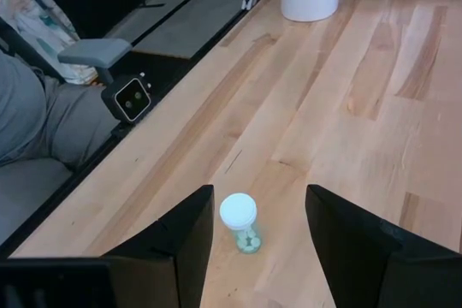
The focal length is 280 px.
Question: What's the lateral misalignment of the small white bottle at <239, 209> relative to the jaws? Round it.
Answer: left: 1cm

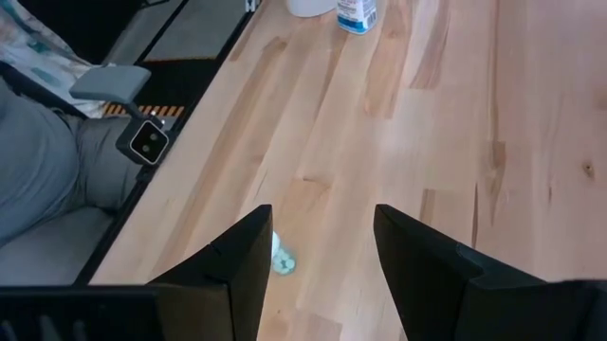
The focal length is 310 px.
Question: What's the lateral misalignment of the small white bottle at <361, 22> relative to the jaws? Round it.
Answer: right: 7cm

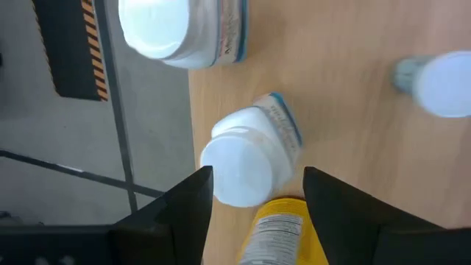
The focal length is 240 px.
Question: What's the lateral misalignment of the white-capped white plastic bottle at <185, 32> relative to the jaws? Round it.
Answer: left: 3cm

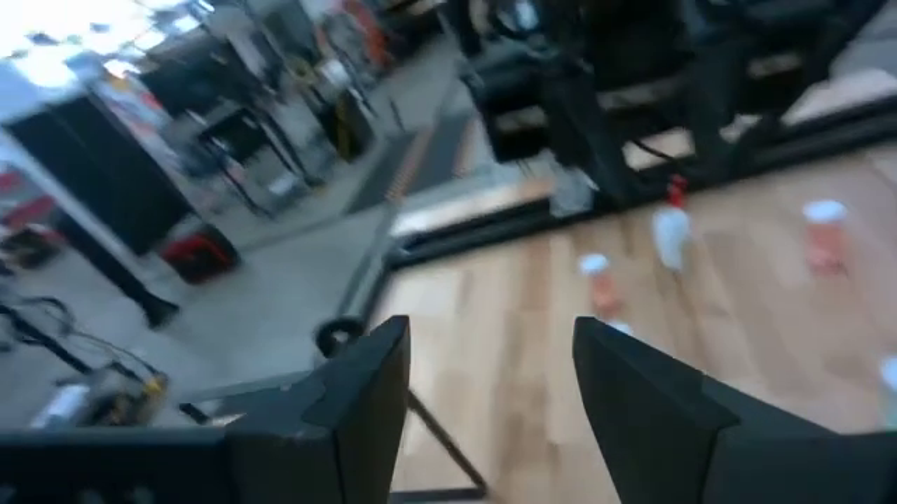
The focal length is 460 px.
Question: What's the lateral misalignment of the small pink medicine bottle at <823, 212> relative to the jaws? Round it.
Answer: right: 31cm

